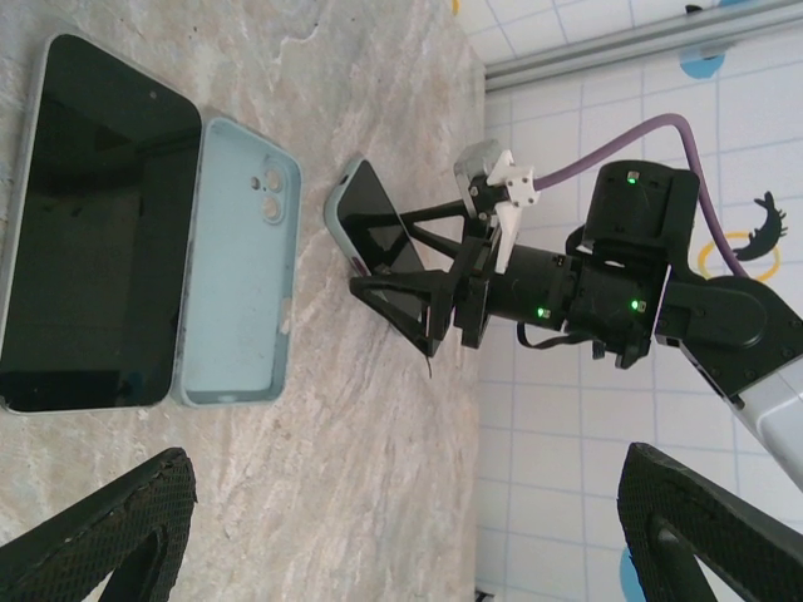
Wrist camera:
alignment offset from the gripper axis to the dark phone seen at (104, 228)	Left: 12.3 cm; up: 0.8 cm.
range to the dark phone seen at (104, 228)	20.1 cm.
